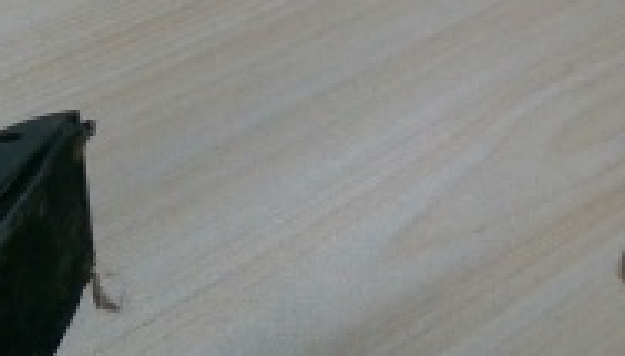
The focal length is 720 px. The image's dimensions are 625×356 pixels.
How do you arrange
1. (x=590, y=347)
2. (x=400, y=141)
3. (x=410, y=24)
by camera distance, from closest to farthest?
(x=590, y=347) < (x=400, y=141) < (x=410, y=24)

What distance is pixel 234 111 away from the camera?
6.66 inches

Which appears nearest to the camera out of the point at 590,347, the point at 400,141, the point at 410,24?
the point at 590,347

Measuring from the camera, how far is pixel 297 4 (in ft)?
0.624

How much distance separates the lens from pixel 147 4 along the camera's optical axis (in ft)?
0.602

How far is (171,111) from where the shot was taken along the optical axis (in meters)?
0.167

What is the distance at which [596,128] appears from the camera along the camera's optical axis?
180 mm

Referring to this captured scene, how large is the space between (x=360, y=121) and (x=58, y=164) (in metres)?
0.097

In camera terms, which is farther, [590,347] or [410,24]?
[410,24]

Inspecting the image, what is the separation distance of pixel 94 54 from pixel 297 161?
0.057 m

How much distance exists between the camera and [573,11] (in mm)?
201

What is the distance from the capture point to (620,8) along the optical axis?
0.672ft

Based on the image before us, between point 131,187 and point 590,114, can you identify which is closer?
point 131,187

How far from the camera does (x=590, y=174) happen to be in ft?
0.565

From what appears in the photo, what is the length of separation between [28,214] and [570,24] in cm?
16.5

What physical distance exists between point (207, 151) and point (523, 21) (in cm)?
9.6

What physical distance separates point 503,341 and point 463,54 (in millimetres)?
76

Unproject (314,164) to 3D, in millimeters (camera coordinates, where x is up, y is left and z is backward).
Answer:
(3, 0, -164)

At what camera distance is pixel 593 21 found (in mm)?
200

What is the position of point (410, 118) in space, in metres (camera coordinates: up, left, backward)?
(0.015, -0.024, -0.174)

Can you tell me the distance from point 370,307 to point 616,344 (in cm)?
5.1

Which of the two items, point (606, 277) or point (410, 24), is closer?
point (606, 277)

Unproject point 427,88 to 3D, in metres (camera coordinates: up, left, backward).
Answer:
(0.023, -0.029, -0.180)
